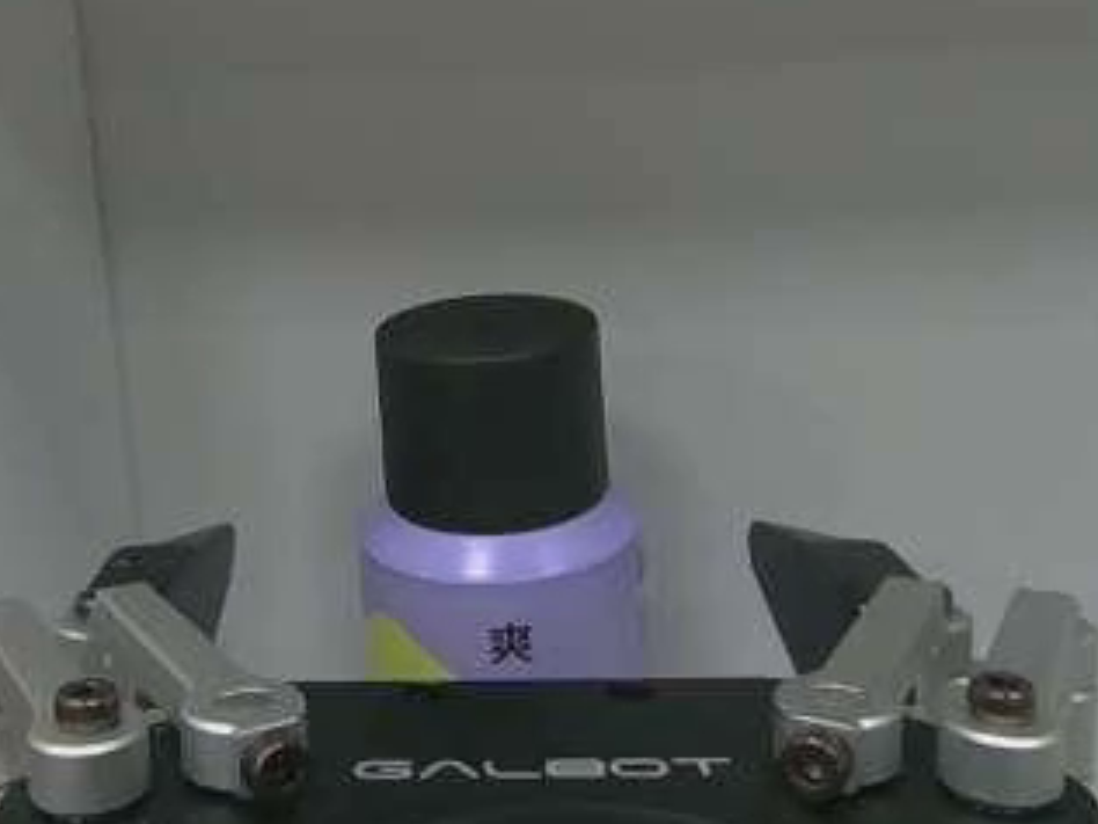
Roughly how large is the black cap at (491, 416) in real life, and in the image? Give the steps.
True size ≈ 3.6 cm
Endpoints: (484, 295), (499, 535)
Size in pixels = √((499 - 484)² + (535 - 295)²) = 240 px
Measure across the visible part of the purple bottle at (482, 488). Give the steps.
True size ≈ 3.3 cm
Endpoints: (387, 488), (609, 488)
Size in pixels = 609 - 387 = 222 px
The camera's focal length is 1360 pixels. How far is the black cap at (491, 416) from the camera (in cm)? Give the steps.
Distance = focal length · true size / size in pixels = 1360 · 3.6 / 240 = 20.4 cm
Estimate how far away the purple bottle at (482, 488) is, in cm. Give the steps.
Distance = focal length · true size / size in pixels = 1360 · 3.3 / 222 = 20.2 cm
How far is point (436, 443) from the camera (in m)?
0.196
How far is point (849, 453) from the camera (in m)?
0.252
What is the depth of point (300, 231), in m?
0.258
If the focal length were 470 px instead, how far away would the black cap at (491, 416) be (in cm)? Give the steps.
Distance = focal length · true size / size in pixels = 470 · 3.6 / 240 = 7.0 cm
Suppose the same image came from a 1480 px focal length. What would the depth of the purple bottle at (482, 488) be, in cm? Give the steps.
Distance = focal length · true size / size in pixels = 1480 · 3.3 / 222 = 22.0 cm
